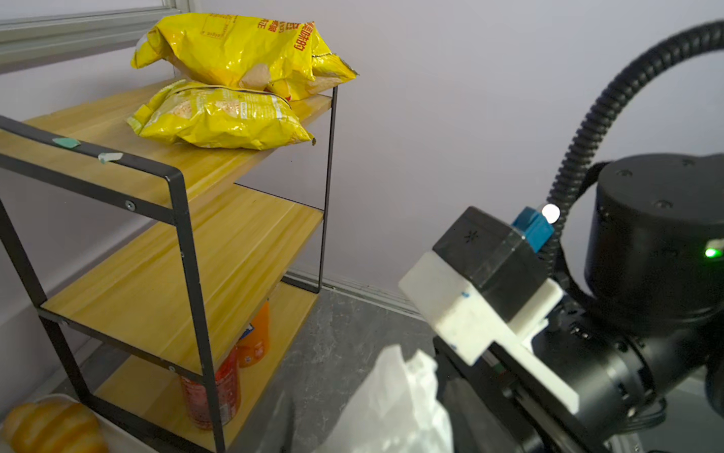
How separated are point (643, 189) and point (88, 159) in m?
0.337

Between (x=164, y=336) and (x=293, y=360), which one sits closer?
(x=164, y=336)

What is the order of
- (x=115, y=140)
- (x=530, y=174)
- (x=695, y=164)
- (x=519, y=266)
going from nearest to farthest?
1. (x=519, y=266)
2. (x=695, y=164)
3. (x=115, y=140)
4. (x=530, y=174)

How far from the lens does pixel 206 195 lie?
0.252 m

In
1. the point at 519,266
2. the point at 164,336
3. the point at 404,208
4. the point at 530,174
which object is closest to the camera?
the point at 519,266

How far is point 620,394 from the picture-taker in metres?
0.155

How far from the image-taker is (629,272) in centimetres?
14.4

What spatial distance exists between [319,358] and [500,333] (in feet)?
1.549

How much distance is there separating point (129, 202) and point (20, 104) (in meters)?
0.291

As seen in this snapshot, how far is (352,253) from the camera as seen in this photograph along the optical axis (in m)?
0.702

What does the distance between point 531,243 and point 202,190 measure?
8.66 inches

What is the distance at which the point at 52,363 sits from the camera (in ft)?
1.634

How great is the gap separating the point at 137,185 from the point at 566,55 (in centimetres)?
51.3

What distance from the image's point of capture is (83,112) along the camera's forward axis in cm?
32.9

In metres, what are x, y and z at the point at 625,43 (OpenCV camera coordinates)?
(0.335, -0.217, 0.424)

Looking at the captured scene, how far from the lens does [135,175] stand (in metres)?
0.243

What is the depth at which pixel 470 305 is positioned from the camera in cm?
11.5

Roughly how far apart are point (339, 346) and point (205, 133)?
40.7 cm

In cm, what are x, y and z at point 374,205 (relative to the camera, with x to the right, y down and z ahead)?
(2.4, -3.8, 63.3)

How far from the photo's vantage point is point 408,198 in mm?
608

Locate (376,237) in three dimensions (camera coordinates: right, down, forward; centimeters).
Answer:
(2.9, 1.8, 66.8)

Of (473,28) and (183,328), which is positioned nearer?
(183,328)

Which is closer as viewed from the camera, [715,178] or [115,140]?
[715,178]
